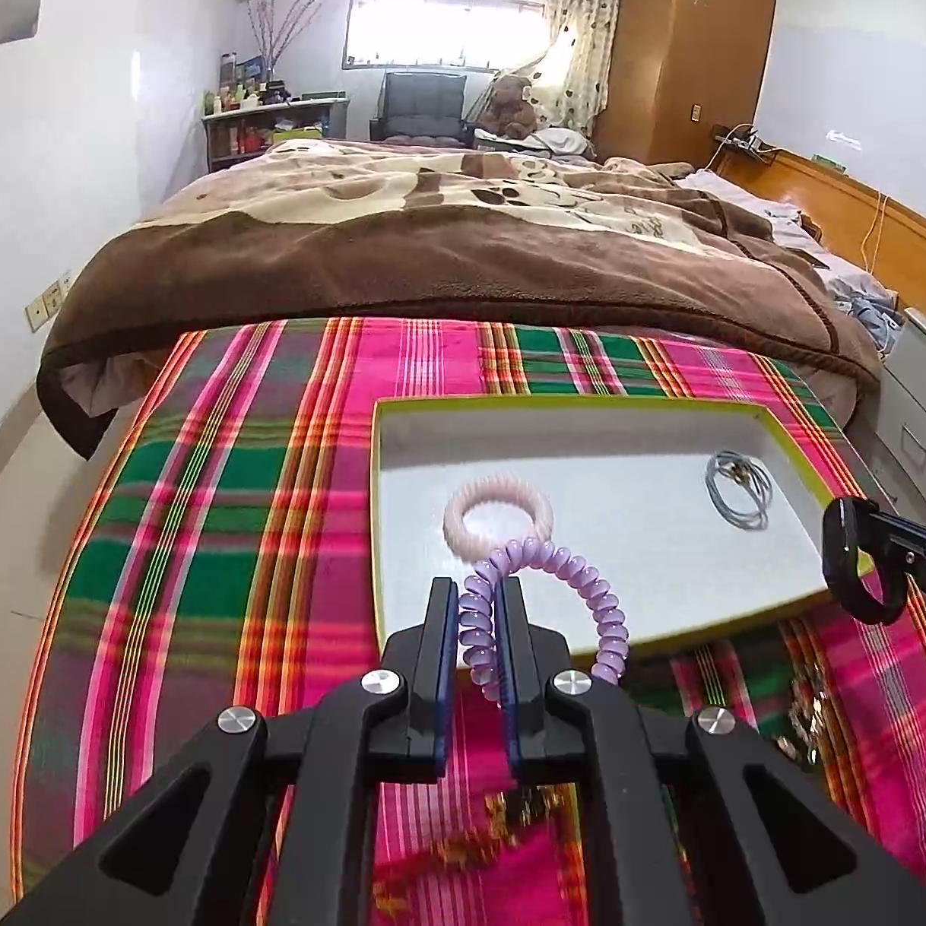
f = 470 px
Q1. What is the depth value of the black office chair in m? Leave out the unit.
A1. 2.005

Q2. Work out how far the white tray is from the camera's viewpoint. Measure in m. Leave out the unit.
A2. 0.274

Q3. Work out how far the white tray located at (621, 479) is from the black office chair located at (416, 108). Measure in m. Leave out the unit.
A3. 2.688

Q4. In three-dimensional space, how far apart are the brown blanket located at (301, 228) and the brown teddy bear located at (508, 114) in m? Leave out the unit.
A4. 2.160

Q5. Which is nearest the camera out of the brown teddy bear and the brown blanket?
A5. brown blanket

